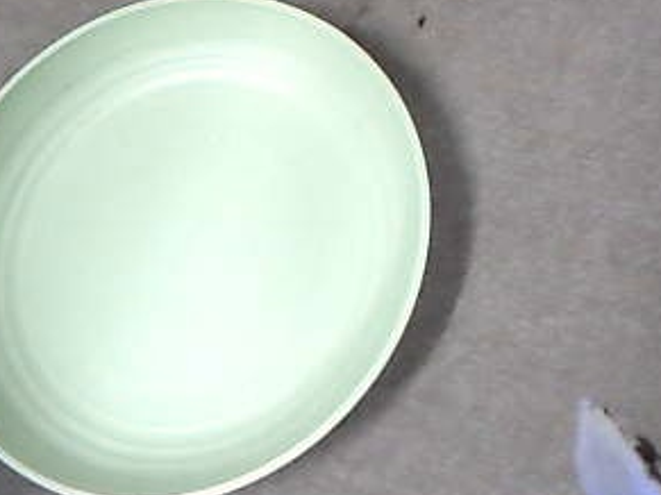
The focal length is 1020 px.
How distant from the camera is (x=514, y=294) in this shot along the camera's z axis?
0.36 meters

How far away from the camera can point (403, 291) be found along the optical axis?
1.135ft

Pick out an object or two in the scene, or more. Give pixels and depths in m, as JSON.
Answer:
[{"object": "plate", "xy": [178, 246], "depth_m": 0.385}]

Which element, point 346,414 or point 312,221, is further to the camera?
point 312,221

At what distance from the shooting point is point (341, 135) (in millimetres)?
379

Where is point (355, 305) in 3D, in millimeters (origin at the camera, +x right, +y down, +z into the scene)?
(9, 20, 361)

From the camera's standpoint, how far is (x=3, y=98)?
15.68 inches

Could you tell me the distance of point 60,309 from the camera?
0.39 meters

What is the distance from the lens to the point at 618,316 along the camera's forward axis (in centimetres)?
34.6

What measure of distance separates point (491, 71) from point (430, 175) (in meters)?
0.05

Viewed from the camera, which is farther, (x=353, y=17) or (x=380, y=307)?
(x=353, y=17)

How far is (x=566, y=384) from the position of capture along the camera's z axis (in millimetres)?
343

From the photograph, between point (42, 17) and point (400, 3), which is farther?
point (42, 17)

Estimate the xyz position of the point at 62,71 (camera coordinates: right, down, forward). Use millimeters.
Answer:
(-107, -70, 402)

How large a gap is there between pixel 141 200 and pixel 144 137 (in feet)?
0.09

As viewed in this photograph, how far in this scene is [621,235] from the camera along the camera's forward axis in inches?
13.95

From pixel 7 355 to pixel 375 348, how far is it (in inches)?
5.66
